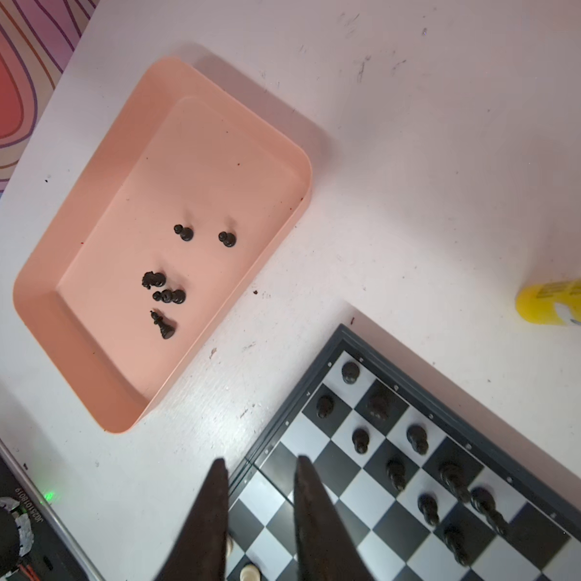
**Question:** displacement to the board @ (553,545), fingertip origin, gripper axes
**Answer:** Head 7.1 in to the right, 5.2 in down and 1.9 in forward.

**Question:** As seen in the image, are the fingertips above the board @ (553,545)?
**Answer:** Yes.

